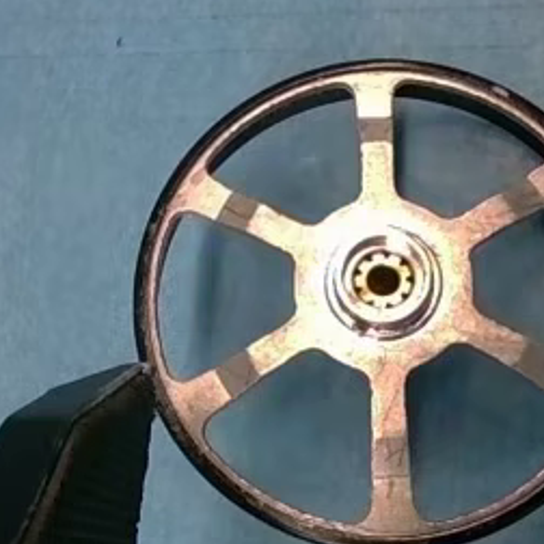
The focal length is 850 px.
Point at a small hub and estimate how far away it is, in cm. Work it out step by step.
Pixel: (385, 277)
Edges: (336, 310), (434, 261)
Span in the image = √((434 - 336)² + (310 - 261)²) = 110 px
Real span ≈ 1.7 cm
Depth = focal length · real span / span in the image = 850 · 1.7 / 110 = 13.1 cm
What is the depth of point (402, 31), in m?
0.163
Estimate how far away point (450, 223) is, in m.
0.131
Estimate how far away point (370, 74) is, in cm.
14.1
